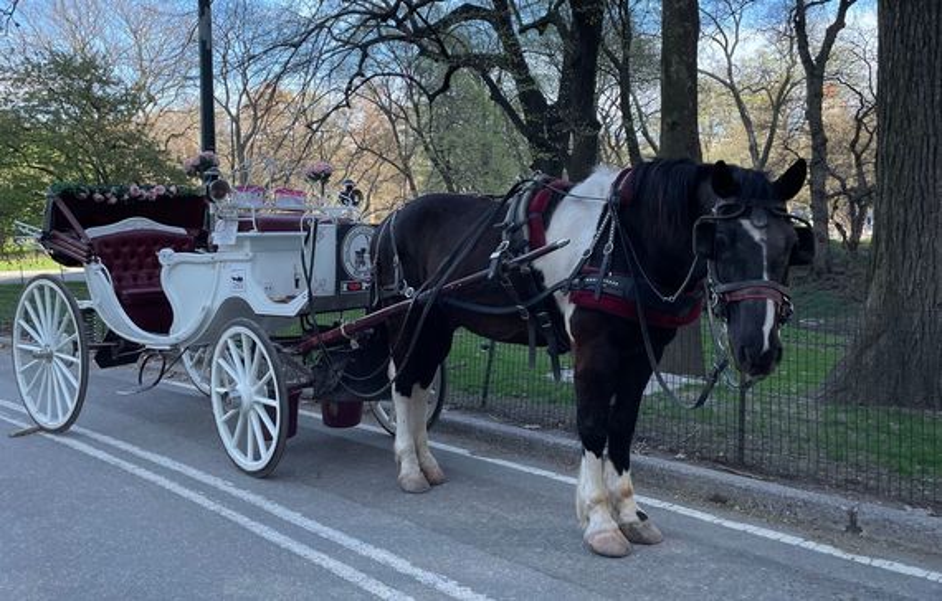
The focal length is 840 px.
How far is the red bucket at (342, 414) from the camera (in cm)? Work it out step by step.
Endpoints: (321, 414), (362, 414)
Physical size ≈ 32.4 cm
Size in the image = 362 - 321 = 41 px
Depth = focal length * physical size / size in the image = 840 * 32.4 / 41 = 663.8 cm
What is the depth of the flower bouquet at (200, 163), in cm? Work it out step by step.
Endpoints: (185, 163), (219, 163)
Physical size ≈ 27.9 cm
Size in the image = 219 - 185 = 34 px
Depth = focal length * physical size / size in the image = 840 * 27.9 / 34 = 689.3 cm
